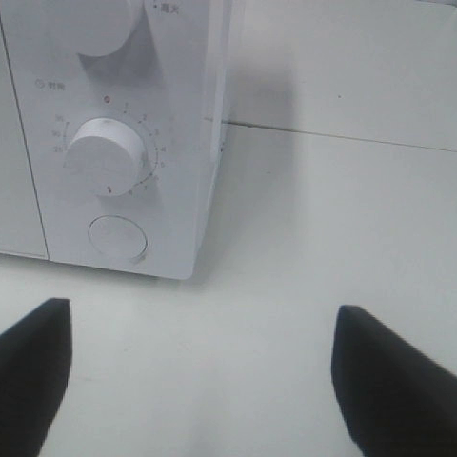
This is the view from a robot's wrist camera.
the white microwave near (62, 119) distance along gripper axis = 6 inches
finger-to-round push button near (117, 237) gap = 7 inches
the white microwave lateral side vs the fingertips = left
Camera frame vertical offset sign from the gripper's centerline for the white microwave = up
